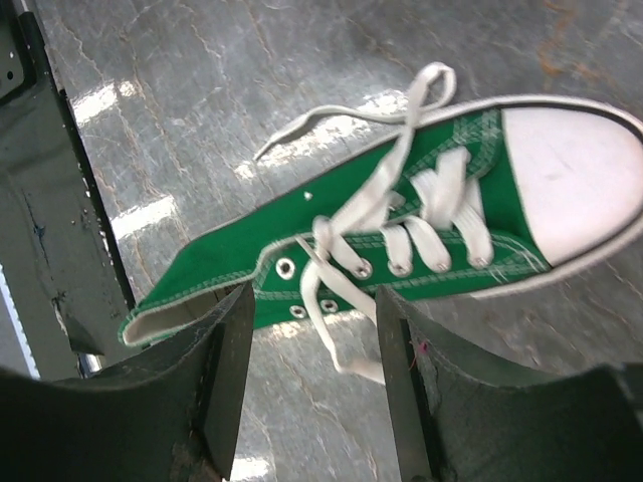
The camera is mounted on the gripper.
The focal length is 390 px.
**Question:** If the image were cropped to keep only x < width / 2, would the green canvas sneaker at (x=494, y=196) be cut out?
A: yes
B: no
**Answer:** A

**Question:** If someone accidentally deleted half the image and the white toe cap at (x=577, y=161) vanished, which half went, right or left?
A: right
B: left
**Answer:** A

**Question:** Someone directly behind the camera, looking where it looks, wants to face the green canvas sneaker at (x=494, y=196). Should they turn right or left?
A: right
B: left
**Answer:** A

